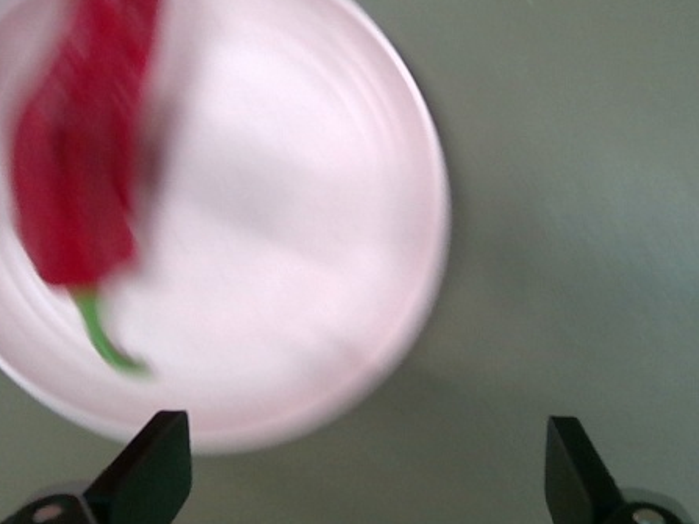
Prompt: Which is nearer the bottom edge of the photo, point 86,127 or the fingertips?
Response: the fingertips

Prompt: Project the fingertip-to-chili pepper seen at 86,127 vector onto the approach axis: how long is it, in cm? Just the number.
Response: 4.1

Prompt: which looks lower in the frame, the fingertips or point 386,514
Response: point 386,514

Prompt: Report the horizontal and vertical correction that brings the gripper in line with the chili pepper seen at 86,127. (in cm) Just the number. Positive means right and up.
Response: (-9.4, +9.0)

